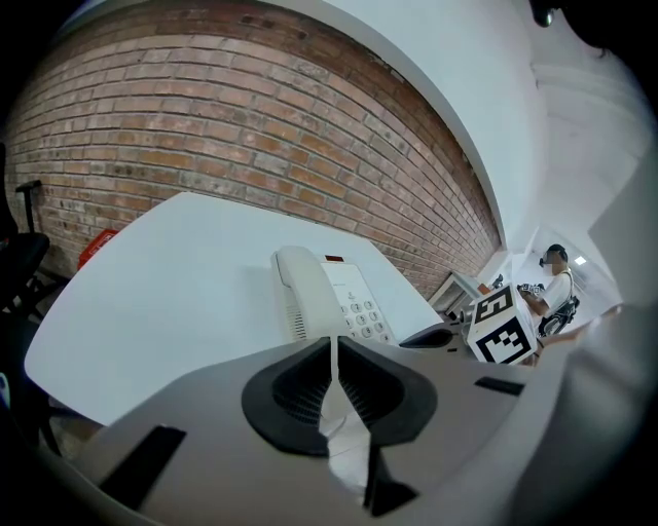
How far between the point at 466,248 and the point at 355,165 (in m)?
1.387

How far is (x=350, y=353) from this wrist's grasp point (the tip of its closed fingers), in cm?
2.3

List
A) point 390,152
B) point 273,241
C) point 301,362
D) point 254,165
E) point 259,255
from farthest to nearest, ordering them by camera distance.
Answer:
point 390,152, point 254,165, point 273,241, point 259,255, point 301,362

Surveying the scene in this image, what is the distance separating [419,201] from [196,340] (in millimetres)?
962

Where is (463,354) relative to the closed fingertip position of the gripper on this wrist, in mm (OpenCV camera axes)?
(154, 62, 31)

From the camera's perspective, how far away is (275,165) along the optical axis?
0.458 metres

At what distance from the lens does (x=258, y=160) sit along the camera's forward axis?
16.97 inches

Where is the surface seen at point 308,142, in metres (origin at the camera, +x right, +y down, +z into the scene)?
(-0.076, -0.404, 0.445)

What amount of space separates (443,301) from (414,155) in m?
1.927

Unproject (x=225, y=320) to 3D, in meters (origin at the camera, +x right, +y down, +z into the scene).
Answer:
(-0.140, 0.077, 0.176)

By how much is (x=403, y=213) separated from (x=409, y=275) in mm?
562

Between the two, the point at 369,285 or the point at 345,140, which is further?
the point at 345,140

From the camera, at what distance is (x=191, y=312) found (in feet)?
0.513

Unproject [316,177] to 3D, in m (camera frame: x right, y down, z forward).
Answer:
(-0.056, -0.310, 0.525)

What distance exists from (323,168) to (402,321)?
548 millimetres

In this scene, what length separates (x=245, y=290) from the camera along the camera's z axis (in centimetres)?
23.2

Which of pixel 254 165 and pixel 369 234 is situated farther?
pixel 369 234

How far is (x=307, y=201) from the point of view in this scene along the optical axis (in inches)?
22.41

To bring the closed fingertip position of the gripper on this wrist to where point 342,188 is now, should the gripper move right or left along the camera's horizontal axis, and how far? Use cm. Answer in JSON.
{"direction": "right", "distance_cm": 3.6}

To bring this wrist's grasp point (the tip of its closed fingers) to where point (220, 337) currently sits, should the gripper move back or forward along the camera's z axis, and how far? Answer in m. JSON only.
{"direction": "forward", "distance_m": 0.045}

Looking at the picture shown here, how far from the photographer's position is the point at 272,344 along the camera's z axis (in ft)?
0.599

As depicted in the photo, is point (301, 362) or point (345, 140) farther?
point (345, 140)

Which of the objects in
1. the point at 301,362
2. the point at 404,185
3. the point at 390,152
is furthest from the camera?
the point at 404,185

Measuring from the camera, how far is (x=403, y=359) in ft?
0.234

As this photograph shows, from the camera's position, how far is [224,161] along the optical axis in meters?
0.393

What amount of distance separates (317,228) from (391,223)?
1.332 feet

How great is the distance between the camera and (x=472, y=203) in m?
0.886
